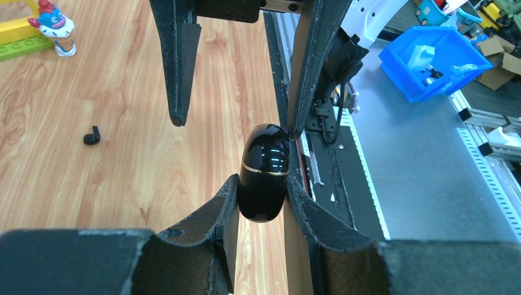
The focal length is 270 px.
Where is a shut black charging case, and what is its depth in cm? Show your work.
Location: (264, 161)
Edge pixels: (259, 222), (267, 123)
Apparent size = √((267 - 259)² + (222 - 123)²) = 99 px
Physical size ≈ 4.5 cm
Distance = focal length × physical size / apparent size = 270 × 4.5 / 99 = 12.3 cm
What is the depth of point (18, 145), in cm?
31.3
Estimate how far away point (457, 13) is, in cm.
303.3
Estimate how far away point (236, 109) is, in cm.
45.7
